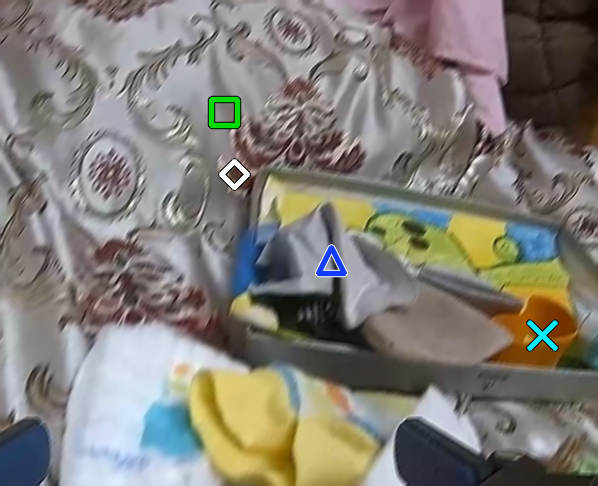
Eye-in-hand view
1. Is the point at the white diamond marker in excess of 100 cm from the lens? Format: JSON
{"estimate": false}
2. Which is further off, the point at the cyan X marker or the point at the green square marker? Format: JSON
{"estimate": "point at the green square marker"}
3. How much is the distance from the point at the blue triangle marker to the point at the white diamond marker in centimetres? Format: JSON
{"estimate_cm": 19.7}
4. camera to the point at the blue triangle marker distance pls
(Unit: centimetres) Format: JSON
{"estimate_cm": 34.4}
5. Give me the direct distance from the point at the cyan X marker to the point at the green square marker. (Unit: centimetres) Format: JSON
{"estimate_cm": 34.8}
